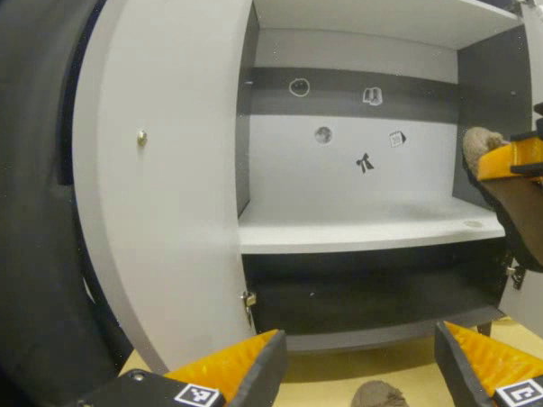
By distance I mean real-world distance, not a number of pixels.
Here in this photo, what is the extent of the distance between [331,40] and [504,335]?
83.2 cm

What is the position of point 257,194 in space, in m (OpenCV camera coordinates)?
(-0.030, -0.023, 0.624)

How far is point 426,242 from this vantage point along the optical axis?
355mm

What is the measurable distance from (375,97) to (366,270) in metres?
0.443

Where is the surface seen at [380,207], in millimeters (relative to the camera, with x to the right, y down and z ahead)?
(211, 11, 530)

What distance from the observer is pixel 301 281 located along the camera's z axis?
1.980ft

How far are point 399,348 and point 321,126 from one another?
21.71 inches

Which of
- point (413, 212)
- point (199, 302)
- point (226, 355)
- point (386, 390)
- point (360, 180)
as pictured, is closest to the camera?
point (226, 355)

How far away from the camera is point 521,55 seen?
0.293 m

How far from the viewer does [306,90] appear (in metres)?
0.554

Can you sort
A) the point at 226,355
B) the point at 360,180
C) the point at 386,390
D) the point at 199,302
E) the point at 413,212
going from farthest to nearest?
the point at 360,180 > the point at 413,212 > the point at 386,390 > the point at 199,302 > the point at 226,355

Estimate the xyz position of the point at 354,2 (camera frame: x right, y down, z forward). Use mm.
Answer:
(117, -411, 380)

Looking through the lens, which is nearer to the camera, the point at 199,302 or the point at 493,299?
the point at 199,302

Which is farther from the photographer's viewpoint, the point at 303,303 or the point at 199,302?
the point at 303,303

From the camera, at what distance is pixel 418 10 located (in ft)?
1.180

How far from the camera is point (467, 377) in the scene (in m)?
0.074

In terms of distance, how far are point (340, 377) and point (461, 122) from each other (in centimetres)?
66.7

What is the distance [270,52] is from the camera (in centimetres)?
53.9

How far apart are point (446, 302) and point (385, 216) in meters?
0.235

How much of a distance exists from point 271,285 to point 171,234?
1.492 ft

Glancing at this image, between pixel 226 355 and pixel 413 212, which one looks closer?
pixel 226 355

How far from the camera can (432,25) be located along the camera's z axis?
40.3 centimetres

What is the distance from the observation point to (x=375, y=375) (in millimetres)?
414
